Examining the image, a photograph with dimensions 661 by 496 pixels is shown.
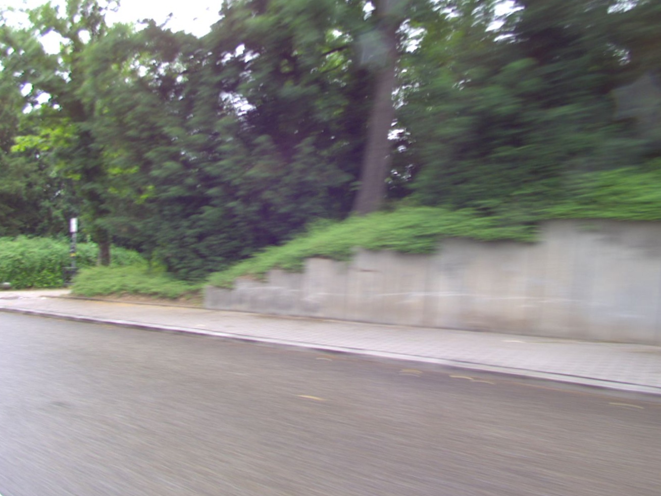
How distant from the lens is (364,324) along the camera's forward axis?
29.5ft

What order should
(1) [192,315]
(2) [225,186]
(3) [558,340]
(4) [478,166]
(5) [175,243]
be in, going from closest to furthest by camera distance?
(3) [558,340] < (4) [478,166] < (1) [192,315] < (2) [225,186] < (5) [175,243]

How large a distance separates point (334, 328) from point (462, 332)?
6.93 feet

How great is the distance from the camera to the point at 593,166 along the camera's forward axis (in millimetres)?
7198

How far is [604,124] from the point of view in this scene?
25.8 feet

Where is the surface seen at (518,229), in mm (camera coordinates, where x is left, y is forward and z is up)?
(-2673, 7417, 263)

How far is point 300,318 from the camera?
996 centimetres

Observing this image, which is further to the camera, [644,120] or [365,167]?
[365,167]

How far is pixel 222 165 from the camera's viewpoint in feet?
39.0

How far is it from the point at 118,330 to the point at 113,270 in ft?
25.2

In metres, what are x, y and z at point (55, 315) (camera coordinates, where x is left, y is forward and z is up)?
(6.55, 11.58, -1.56)

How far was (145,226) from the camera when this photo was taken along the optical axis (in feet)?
46.1

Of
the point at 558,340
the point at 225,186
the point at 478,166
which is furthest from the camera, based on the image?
the point at 225,186

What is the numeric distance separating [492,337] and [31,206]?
27.9m

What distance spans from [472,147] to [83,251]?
835 inches

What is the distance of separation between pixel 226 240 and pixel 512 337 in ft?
23.0

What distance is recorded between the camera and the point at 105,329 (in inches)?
388

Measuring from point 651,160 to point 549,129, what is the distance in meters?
1.47

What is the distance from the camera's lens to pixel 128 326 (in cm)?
970

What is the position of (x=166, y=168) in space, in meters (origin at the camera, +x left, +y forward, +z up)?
(4.08, 12.27, 1.92)

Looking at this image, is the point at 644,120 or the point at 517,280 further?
the point at 644,120

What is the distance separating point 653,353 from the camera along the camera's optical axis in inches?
249

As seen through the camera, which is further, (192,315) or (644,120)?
(192,315)
